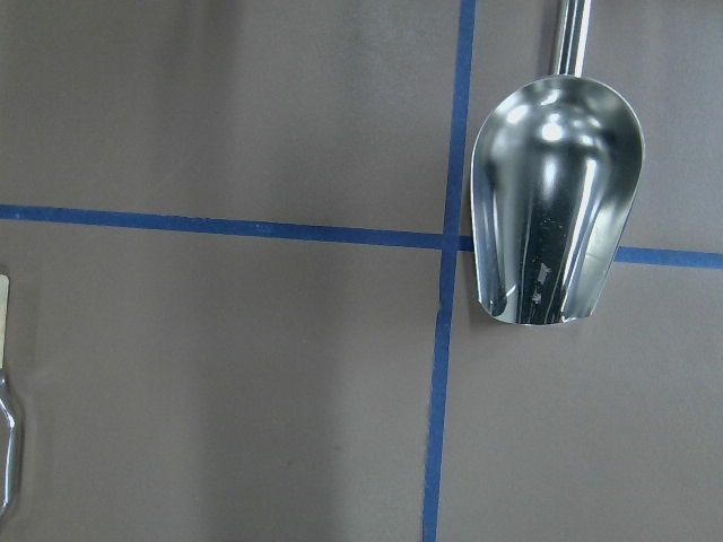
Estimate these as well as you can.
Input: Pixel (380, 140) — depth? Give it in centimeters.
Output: 33.7
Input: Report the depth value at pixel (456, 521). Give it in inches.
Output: 13.0
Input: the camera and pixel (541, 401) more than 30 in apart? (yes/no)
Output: no
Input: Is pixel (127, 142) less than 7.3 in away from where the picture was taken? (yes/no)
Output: no
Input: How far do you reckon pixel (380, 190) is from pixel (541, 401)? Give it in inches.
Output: 6.7
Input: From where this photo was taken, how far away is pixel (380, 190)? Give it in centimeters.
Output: 33.7
